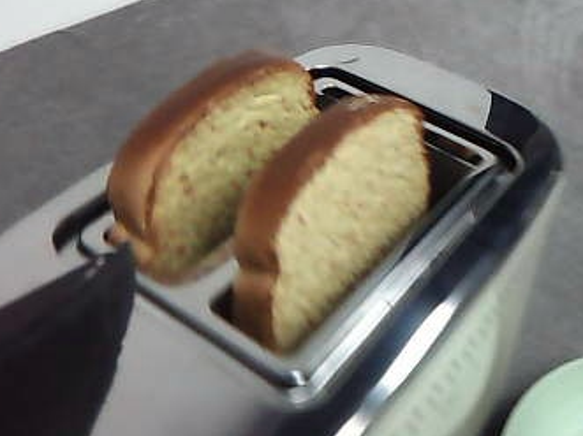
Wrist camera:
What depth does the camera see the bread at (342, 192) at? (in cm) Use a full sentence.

From the lens, the bread at (342, 192) is about 30 cm away.

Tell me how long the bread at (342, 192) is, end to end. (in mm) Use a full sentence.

At full length, the bread at (342, 192) measures close to 105 mm.

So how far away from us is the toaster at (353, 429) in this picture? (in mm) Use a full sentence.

The distance from the camera to the toaster at (353, 429) is 250 mm.

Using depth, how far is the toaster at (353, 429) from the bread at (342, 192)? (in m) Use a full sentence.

distance from the toaster at (353, 429) to the bread at (342, 192) is roughly 0.08 m

